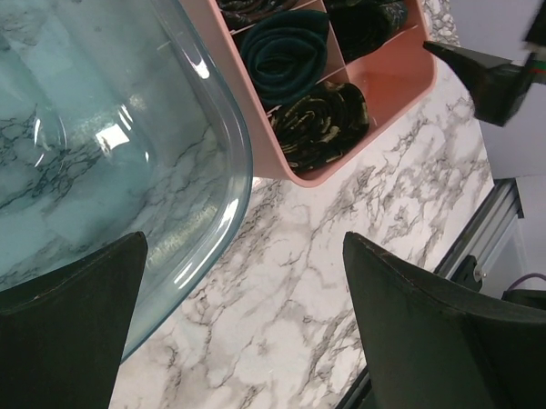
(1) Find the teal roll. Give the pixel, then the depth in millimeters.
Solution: 287,50, 267 mm
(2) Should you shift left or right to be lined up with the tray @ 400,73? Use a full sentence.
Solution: Measured against the claw, the tray @ 400,73 lies right.
